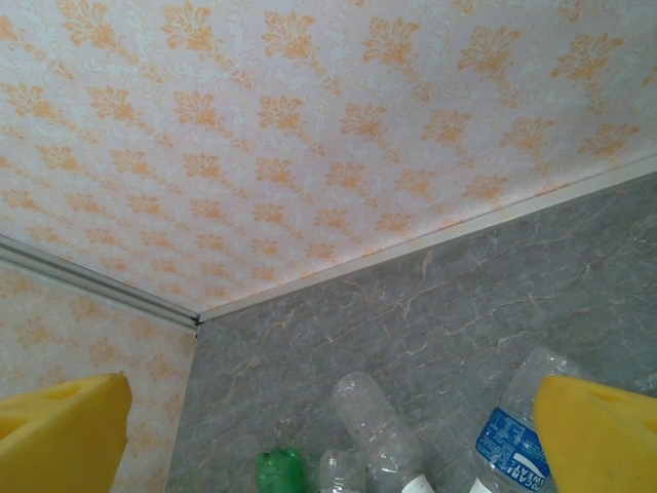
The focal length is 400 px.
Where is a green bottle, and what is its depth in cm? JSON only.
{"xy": [279, 467], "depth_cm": 52.1}
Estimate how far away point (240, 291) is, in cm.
83.6
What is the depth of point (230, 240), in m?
0.68
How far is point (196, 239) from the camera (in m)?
0.68
